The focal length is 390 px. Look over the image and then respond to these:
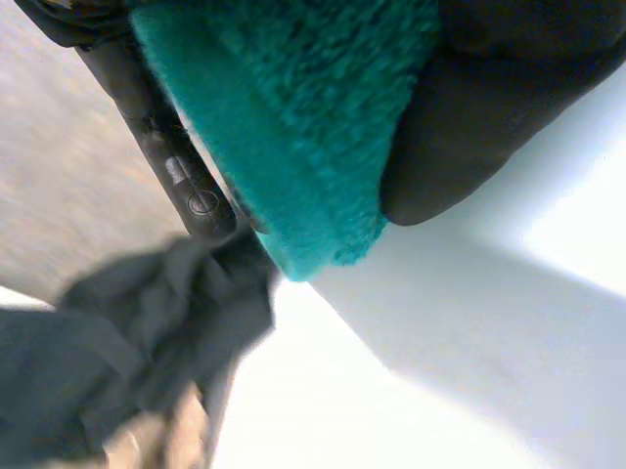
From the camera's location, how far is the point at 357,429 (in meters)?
0.20

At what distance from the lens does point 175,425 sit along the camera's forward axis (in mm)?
333

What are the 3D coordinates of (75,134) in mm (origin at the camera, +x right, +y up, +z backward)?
(-363, 158, -580)

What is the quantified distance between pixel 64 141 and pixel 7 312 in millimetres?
317

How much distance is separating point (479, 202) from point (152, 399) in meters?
0.32

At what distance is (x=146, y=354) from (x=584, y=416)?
322mm

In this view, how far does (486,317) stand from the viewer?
17.9 cm

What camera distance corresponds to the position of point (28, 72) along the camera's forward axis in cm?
53.8

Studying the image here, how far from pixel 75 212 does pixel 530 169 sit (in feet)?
2.10

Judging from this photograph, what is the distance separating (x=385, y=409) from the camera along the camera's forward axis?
19.7 centimetres

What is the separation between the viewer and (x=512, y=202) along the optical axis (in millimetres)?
197

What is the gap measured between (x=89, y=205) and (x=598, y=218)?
0.66 metres

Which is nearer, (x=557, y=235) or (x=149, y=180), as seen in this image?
(x=557, y=235)

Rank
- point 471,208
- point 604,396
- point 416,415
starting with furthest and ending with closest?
point 471,208, point 416,415, point 604,396

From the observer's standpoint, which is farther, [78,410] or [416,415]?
[78,410]

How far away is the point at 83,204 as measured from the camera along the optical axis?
2.001 feet

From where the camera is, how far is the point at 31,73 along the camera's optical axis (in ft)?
1.77

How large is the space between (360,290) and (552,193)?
0.412 ft

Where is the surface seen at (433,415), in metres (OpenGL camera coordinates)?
(0.055, -0.082, -0.176)

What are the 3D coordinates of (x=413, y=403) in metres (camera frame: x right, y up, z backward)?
(0.048, -0.081, -0.187)

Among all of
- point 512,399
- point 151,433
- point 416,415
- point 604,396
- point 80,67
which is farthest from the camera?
point 80,67

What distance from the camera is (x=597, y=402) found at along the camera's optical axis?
0.13 meters

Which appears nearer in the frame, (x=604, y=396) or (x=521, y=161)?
(x=604, y=396)
